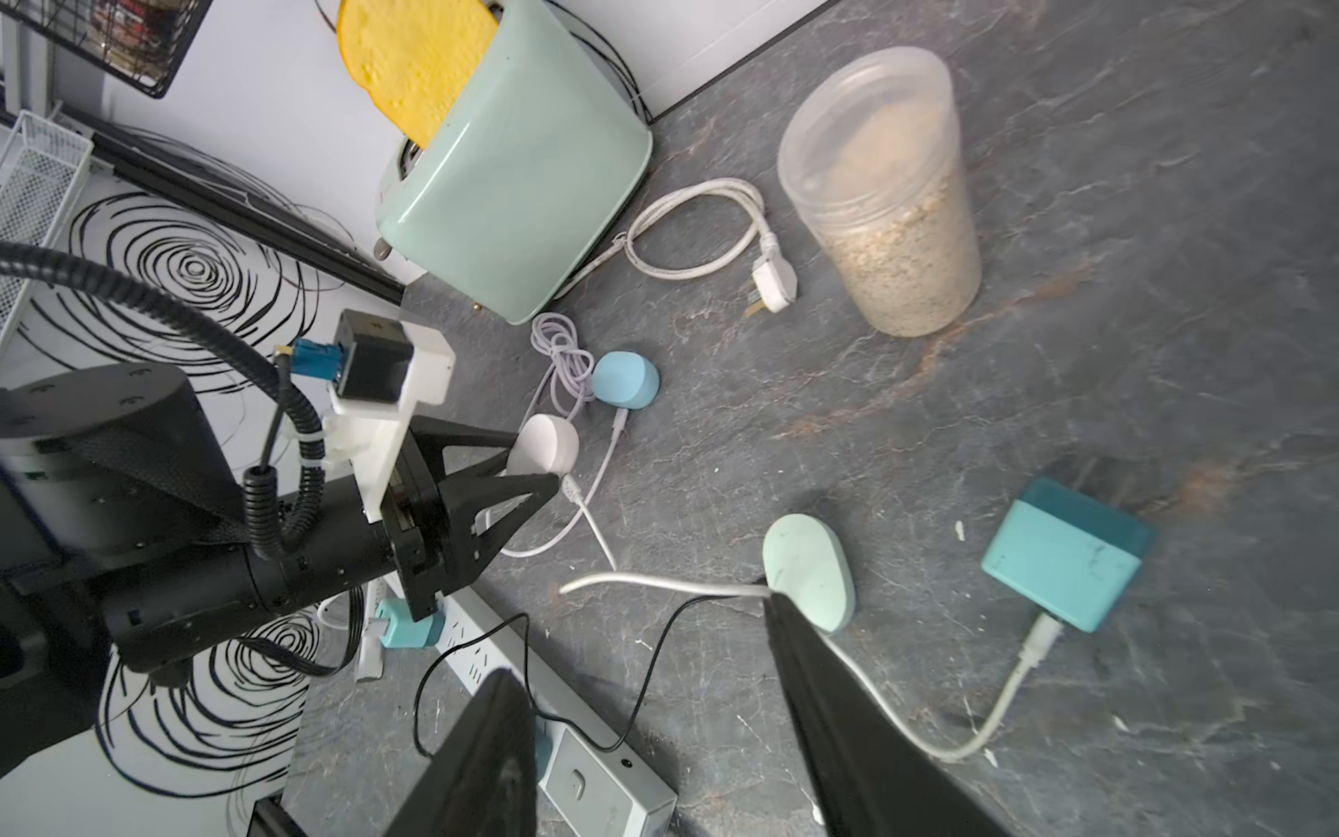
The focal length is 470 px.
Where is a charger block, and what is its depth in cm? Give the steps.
Position in the image: (1067, 550)
Opposite edges: (1036, 602), (1096, 501)
Span in the image = √((1096 − 1036)² + (602 − 501)²) = 117 px
Real span ≈ 5.2 cm
Depth = focal length × real span / span in the image = 470 × 5.2 / 117 = 20.9 cm
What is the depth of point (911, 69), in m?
0.187
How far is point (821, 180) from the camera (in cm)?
20.2
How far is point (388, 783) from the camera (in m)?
0.436
